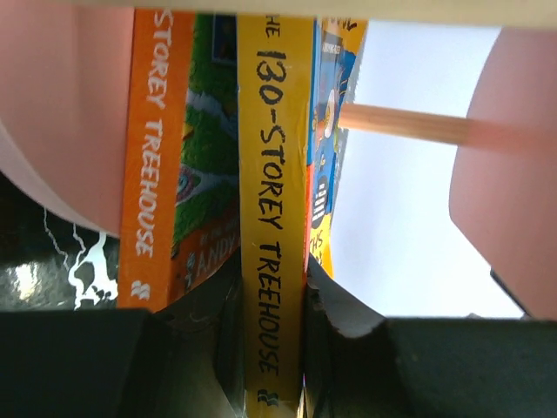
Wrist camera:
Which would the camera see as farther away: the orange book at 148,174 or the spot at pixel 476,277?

the spot at pixel 476,277

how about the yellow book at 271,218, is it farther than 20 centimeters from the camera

no

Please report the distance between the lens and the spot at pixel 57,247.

13.2 centimeters

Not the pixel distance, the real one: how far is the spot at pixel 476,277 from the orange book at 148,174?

85.7 centimeters

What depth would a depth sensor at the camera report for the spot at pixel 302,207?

9.0 centimeters

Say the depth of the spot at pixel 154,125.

10.6 centimeters

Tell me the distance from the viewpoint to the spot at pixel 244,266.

9.9 centimeters

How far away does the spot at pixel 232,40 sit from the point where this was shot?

11.7 centimeters

